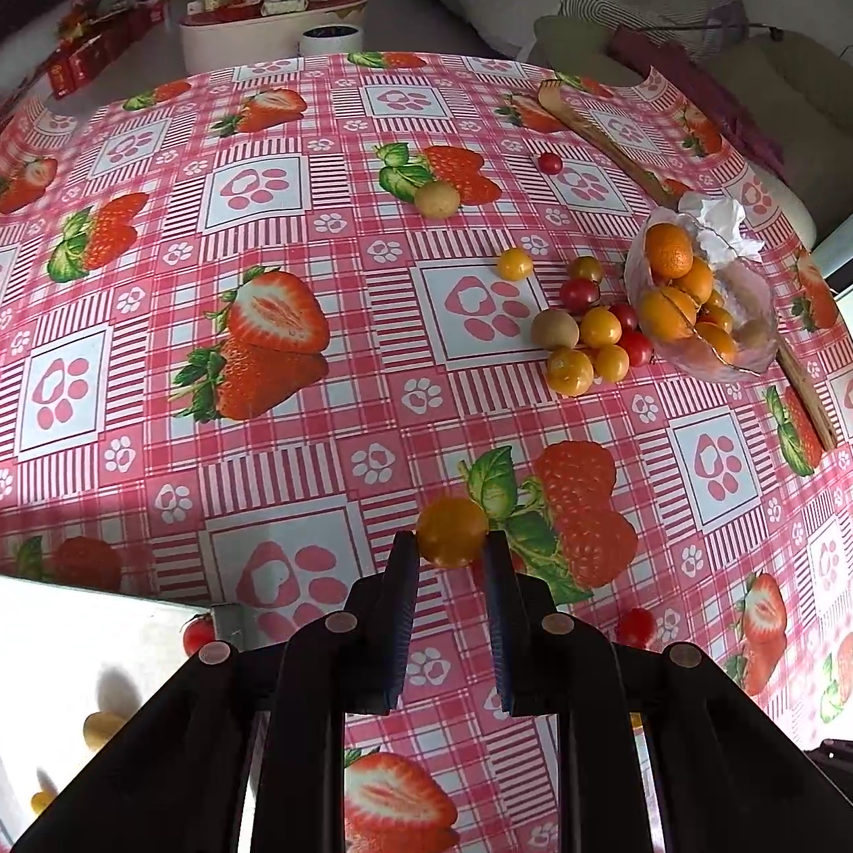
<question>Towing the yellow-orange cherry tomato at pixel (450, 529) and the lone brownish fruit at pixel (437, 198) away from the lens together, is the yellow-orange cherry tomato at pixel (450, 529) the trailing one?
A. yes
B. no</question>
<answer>A. yes</answer>
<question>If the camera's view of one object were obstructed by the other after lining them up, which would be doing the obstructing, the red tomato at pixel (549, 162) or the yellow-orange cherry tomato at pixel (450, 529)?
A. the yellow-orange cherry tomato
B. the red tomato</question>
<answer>A. the yellow-orange cherry tomato</answer>
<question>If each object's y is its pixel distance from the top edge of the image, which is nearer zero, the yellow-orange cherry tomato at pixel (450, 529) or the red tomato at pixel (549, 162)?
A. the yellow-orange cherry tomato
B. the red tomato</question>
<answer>B. the red tomato</answer>
